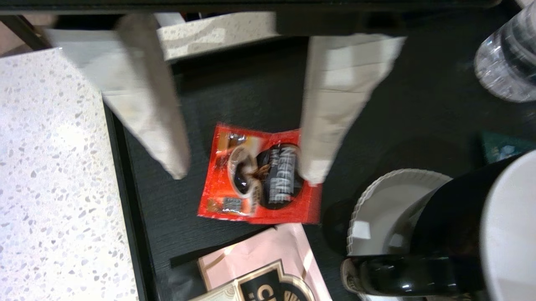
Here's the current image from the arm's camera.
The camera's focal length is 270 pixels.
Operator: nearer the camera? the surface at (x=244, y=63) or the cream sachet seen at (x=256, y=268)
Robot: cream sachet seen at (x=256, y=268)
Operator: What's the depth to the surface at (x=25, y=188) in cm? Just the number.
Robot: 17.4
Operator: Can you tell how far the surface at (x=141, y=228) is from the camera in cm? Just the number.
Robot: 17.3
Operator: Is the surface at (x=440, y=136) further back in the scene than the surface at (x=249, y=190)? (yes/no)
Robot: yes
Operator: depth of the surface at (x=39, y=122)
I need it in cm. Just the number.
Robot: 18.9
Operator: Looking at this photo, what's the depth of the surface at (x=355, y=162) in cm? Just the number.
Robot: 20.2
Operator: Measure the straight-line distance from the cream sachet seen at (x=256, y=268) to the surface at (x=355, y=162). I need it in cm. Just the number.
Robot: 10.4
